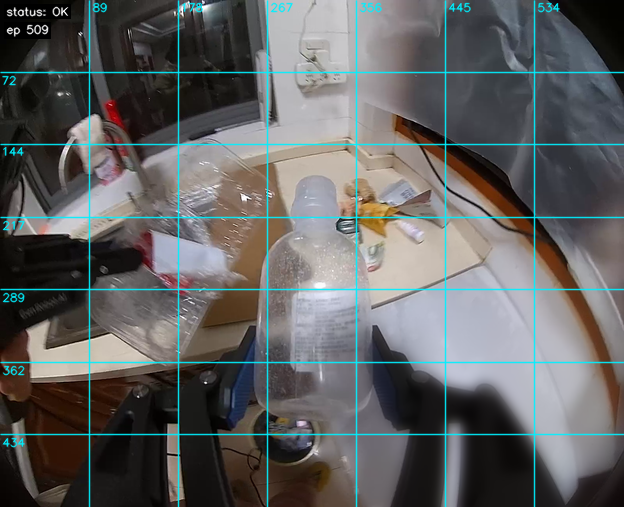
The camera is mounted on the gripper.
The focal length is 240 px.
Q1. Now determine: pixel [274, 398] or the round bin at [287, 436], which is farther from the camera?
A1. round bin at [287, 436]

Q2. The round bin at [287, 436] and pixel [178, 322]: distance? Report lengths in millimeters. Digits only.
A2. 806

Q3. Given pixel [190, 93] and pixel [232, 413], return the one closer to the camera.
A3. pixel [232, 413]

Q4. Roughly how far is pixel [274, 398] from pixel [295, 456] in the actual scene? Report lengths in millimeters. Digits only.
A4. 814

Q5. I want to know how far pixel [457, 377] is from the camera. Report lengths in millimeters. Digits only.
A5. 267

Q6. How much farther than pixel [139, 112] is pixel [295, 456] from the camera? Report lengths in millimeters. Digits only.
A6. 143

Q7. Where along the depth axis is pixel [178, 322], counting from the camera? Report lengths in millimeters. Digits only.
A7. 172

